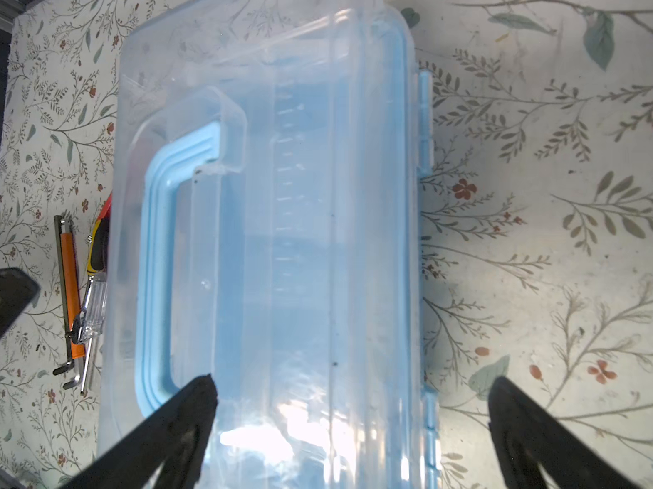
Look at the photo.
[request] Please say distance from gripper finger tip until the light-blue arched handle at pixel (187,153). Answer in centimeters.
[reply] approx. 11.5 cm
